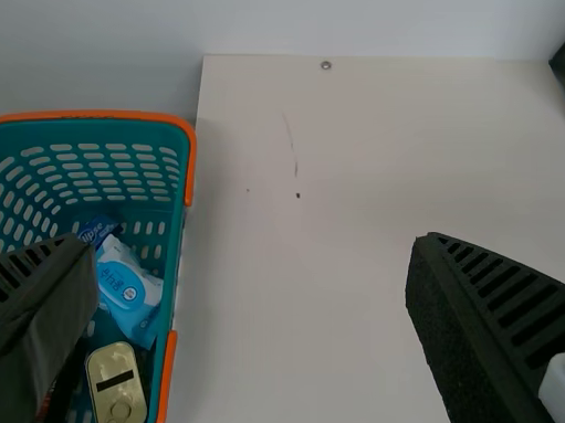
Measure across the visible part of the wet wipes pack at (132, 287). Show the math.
Real size ≈ 6.2 cm
Endpoints: (110, 311), (147, 273)
Apparent size = √((147 - 110)² + (311 - 273)²) = 53 px
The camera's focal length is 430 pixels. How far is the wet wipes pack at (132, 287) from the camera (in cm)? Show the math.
Depth = focal length · real size / apparent size = 430 · 6.2 / 53 = 50.3 cm
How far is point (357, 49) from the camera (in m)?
0.588
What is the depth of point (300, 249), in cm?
46.8
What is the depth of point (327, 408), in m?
0.396
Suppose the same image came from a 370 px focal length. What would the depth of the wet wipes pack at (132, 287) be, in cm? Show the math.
Depth = focal length · real size / apparent size = 370 · 6.2 / 53 = 43.3 cm
